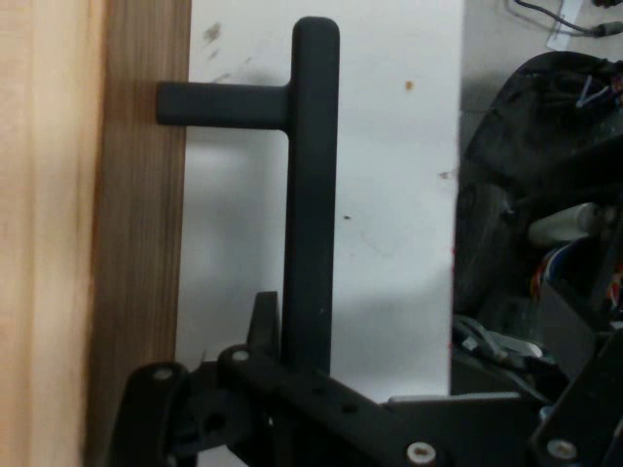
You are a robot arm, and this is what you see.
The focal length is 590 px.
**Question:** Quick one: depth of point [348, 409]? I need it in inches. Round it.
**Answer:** 4 inches

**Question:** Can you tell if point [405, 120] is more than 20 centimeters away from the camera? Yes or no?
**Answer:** yes

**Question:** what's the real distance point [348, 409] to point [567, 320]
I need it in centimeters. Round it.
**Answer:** 8 centimeters

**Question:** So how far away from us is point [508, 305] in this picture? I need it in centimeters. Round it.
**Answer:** 61 centimeters

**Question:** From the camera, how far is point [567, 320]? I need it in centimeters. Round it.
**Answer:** 16 centimeters

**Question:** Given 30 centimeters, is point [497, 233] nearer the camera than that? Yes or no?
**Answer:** no

